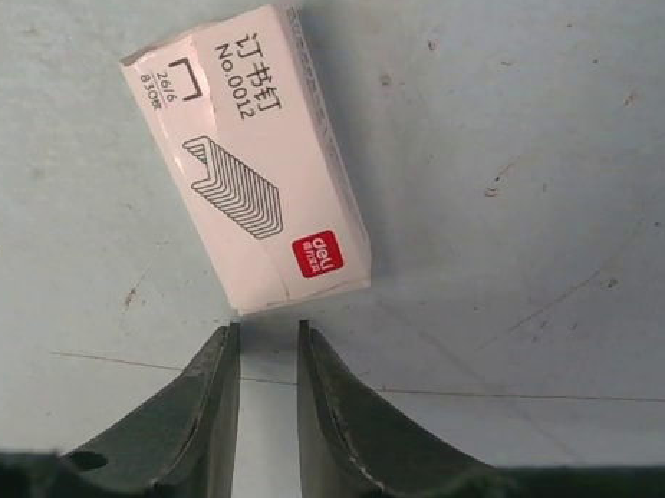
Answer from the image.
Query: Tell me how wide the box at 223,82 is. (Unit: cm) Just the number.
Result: 3.0
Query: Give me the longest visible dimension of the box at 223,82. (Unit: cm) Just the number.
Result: 5.4
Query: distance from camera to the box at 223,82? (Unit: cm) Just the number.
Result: 10.7
